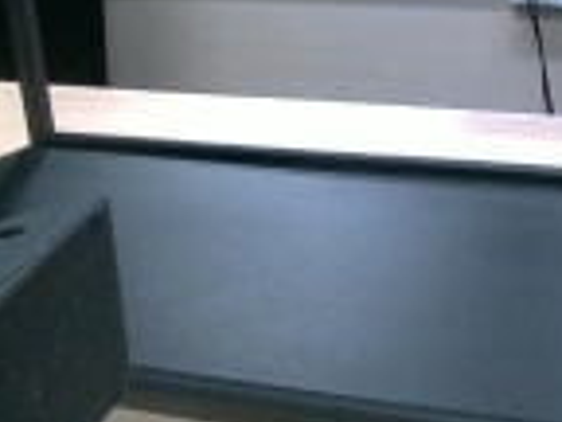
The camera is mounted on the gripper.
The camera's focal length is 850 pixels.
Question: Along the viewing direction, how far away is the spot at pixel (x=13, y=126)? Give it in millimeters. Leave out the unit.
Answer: 540

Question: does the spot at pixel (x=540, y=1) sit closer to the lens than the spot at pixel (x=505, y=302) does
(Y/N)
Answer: N.

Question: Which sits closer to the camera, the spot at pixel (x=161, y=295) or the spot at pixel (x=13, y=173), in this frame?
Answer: spot at pixel (x=161, y=295)

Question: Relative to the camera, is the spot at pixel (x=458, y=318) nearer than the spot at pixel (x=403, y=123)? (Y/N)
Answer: Y.

